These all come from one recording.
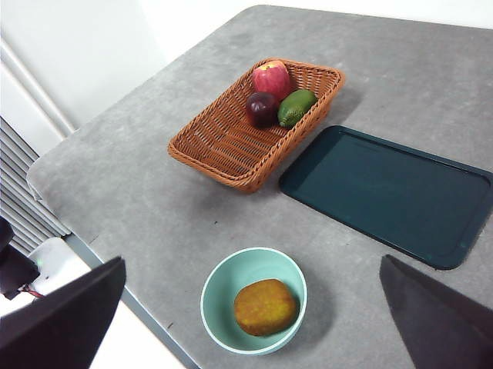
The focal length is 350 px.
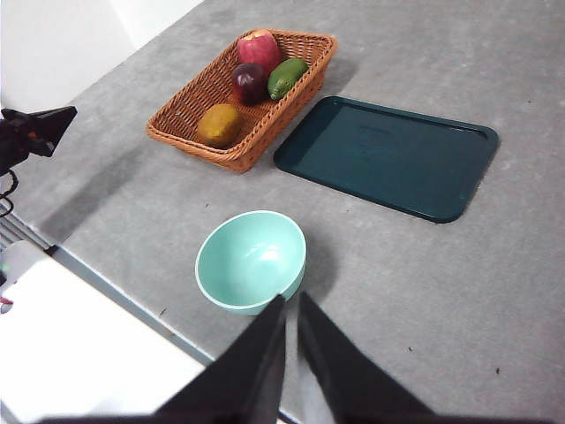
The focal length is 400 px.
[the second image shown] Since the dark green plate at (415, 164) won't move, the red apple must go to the right in the image to meet it.
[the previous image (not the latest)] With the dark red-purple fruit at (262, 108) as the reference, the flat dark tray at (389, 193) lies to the right in the picture.
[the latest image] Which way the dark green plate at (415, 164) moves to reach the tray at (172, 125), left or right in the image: left.
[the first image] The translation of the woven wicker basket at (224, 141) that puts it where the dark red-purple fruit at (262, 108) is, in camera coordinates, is 6.8 cm to the right, 5.2 cm up and 4.7 cm back.
